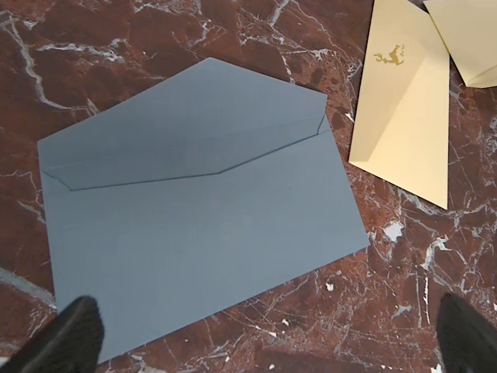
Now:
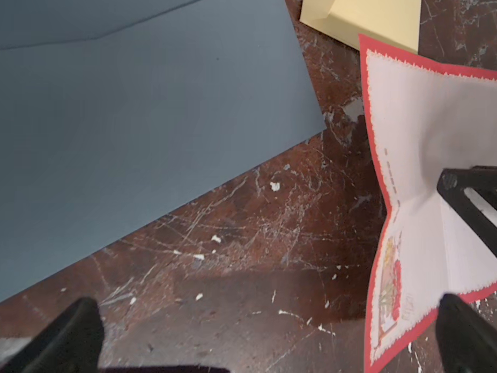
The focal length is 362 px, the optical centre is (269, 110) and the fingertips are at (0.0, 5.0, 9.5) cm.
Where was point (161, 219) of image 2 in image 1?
[248, 300]
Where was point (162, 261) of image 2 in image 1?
[247, 332]
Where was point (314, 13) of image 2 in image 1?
[359, 157]
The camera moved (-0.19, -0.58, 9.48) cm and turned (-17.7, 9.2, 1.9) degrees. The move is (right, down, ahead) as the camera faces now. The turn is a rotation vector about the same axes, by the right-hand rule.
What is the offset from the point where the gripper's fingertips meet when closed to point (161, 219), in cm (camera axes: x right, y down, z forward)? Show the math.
Match in image 1: (248, 300)
Lens distortion: small, but non-square pixels can throw off triangulation
Depth by eye ≈ 16.9 cm
Right of the camera ≈ -5.1 cm
Down from the camera ≈ 4.8 cm
From the fingertips = (right, down, depth) - fingertips = (-5.1, 4.8, 16.9) - (0.0, 5.0, 9.5) = (-5.1, -0.2, 7.4) cm
Between the fingers? no
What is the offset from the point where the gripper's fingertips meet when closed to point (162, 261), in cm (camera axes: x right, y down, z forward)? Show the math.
Match in image 1: (247, 332)
Lens distortion: small, but non-square pixels can throw off triangulation
Depth by eye ≈ 16.7 cm
Right of the camera ≈ -5.0 cm
Down from the camera ≈ 6.5 cm
From the fingertips = (right, down, depth) - fingertips = (-5.0, 6.5, 16.7) - (0.0, 5.0, 9.5) = (-5.0, 1.5, 7.2) cm
Between the fingers? no
